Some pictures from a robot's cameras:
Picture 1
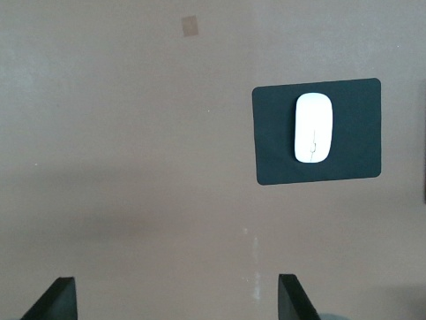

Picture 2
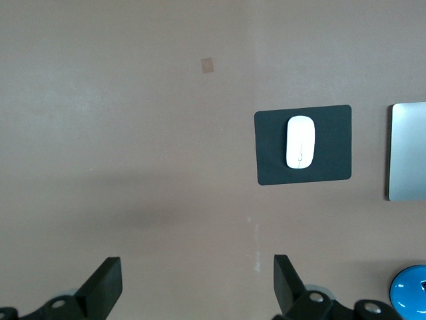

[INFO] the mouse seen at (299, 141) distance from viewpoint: 21.5 in
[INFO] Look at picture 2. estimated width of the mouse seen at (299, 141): 2.3 in
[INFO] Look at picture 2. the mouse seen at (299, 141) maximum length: 4.4 in
